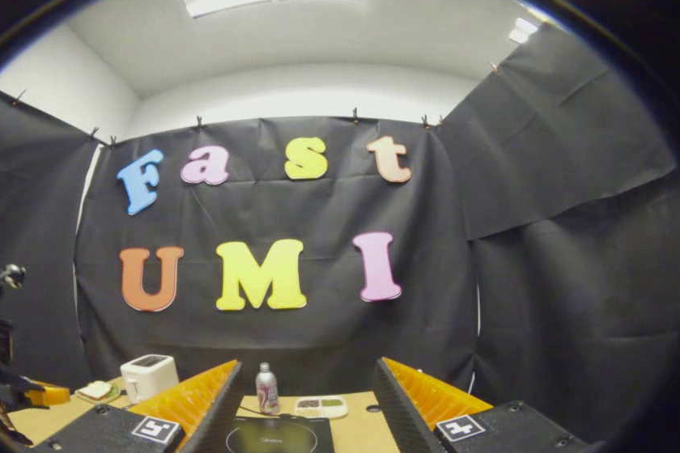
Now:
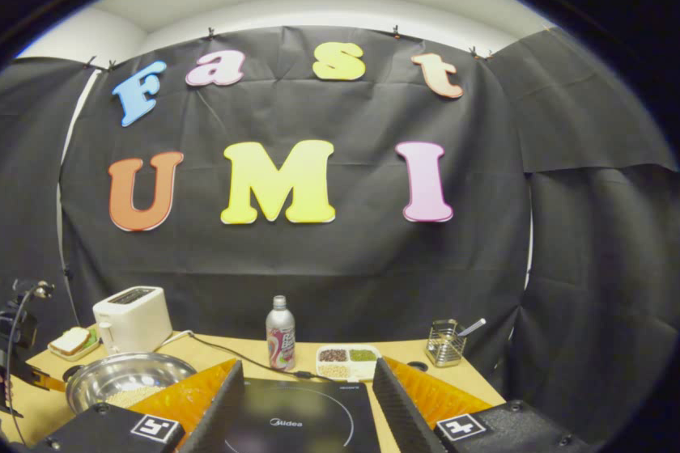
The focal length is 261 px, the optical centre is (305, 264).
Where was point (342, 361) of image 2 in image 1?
[315, 406]
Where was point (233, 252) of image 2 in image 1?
[227, 331]
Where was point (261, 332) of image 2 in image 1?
[251, 389]
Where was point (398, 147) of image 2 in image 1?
[355, 240]
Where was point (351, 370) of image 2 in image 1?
[322, 412]
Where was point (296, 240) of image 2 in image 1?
[277, 321]
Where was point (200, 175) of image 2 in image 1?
[197, 268]
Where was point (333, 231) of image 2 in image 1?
[306, 314]
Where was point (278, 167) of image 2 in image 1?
[260, 264]
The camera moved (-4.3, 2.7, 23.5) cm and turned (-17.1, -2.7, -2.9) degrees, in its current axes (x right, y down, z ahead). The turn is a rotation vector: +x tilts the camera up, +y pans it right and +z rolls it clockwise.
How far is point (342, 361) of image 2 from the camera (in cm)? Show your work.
In image 1: (315, 406)
Lens distortion: too large to triangulate
Estimated depth: about 59.9 cm
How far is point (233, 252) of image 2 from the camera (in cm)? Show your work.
In image 1: (227, 331)
Lens distortion: too large to triangulate
Estimated depth: about 81.4 cm
